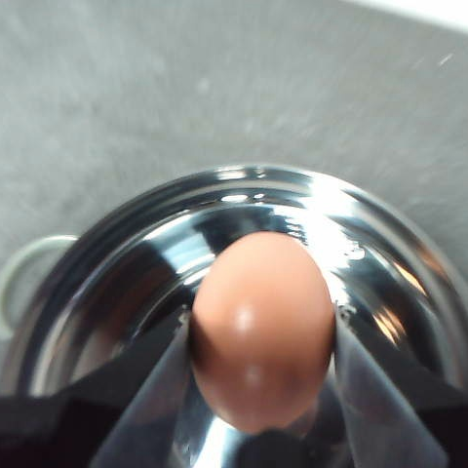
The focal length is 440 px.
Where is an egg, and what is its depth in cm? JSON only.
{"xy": [261, 331], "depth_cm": 10.9}
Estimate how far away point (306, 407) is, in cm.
11.8
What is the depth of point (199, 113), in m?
0.47
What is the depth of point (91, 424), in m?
0.07
